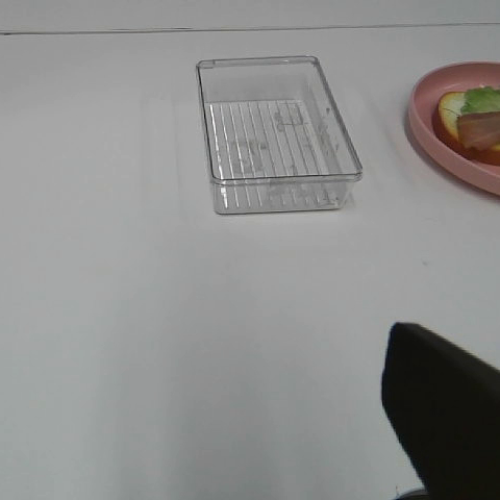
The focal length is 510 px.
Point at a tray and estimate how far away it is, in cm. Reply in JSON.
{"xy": [278, 192], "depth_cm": 46.5}
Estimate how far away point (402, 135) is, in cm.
55.6
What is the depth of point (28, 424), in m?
0.354
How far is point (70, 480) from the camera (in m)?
0.329
